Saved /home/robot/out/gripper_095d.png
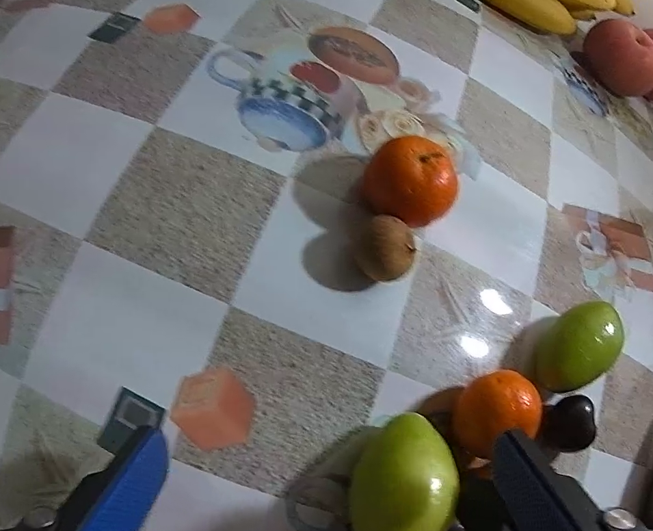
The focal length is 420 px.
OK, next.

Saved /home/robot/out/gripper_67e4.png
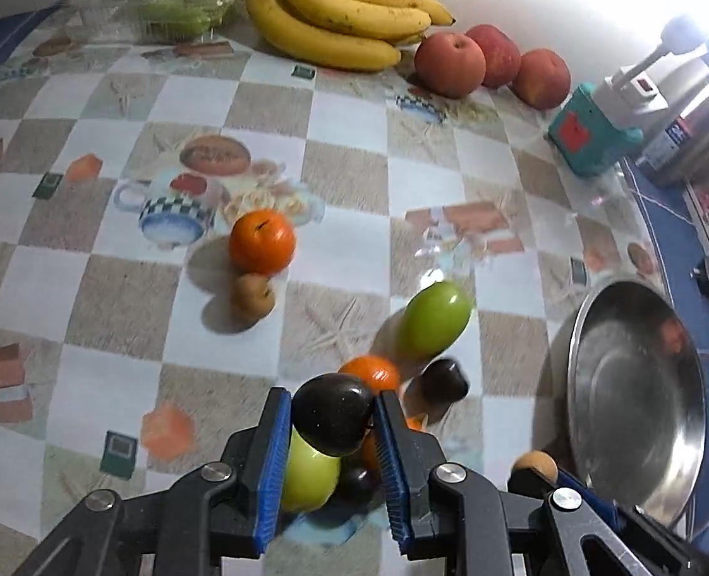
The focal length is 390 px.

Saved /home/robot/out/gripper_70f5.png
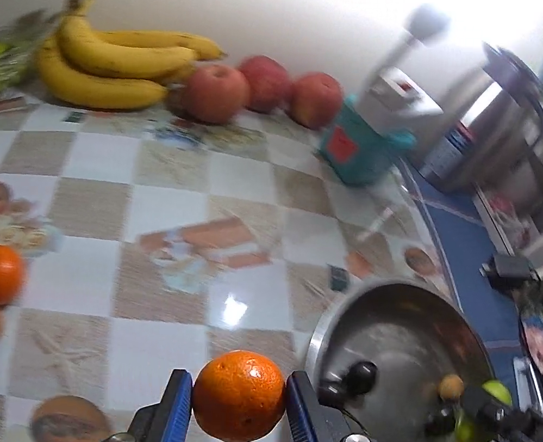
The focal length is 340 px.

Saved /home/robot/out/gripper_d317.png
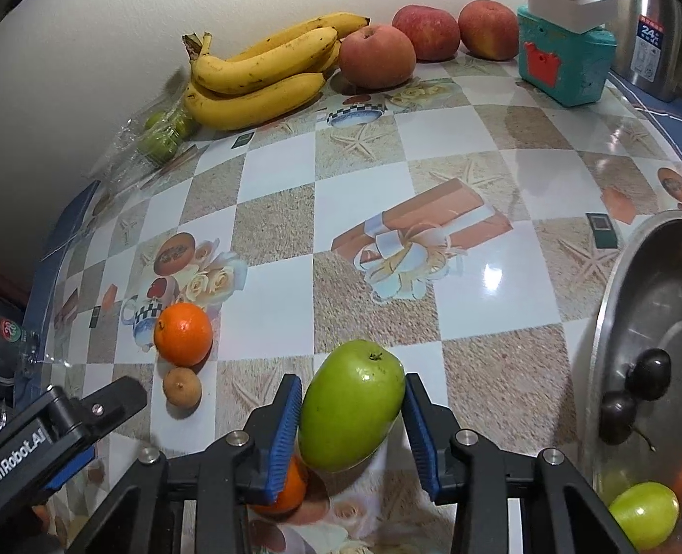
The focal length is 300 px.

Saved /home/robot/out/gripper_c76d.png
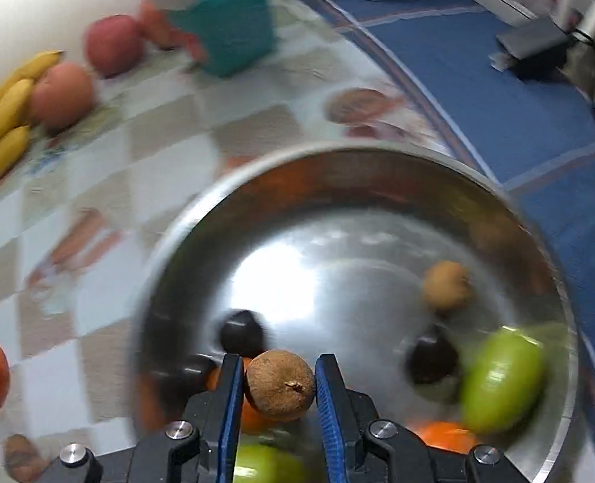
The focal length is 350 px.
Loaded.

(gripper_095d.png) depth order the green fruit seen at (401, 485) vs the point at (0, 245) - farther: The point at (0, 245).
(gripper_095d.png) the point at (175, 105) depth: 17.8cm.
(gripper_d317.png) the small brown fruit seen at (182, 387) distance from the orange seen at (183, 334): 3.1cm.
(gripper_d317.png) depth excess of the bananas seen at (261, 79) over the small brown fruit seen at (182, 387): 9.1cm.
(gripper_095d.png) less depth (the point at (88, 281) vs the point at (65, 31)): The point at (88, 281).
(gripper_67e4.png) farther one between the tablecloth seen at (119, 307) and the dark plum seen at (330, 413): The tablecloth.
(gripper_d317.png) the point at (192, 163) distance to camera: 28.5cm.
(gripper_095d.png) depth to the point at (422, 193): 16.0cm.
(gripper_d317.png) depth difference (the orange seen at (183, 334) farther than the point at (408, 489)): 4.3cm.
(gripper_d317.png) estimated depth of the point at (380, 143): 20.8cm.
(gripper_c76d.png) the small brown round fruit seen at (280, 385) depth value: 10.8cm.
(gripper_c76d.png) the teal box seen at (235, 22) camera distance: 24.5cm.
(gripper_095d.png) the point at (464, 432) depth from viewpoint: 14.7cm.
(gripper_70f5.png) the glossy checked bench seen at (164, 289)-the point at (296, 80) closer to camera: The glossy checked bench seen at (164, 289).
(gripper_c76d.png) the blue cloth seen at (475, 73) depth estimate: 25.9cm.
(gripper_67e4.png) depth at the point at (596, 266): 32.3cm.
